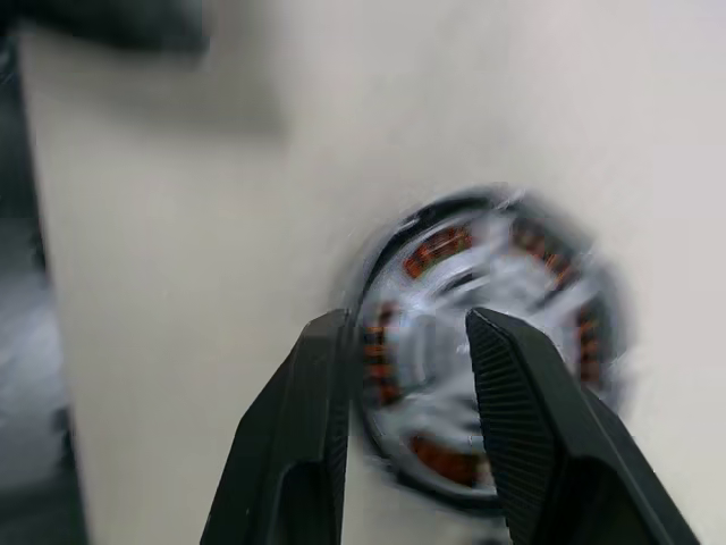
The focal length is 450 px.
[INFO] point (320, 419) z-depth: 0.062 m.
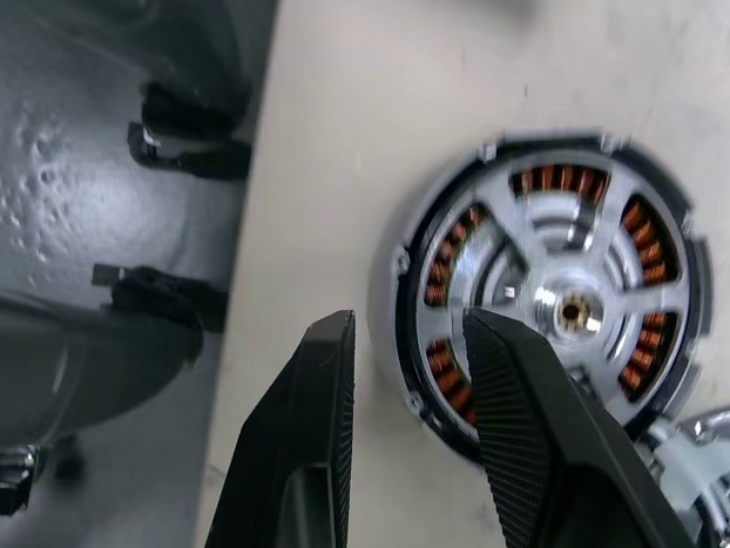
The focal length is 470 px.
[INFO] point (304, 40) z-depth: 0.137 m.
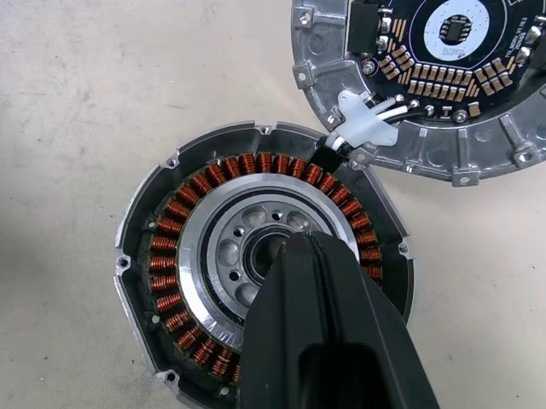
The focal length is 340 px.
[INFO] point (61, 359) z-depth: 0.109 m.
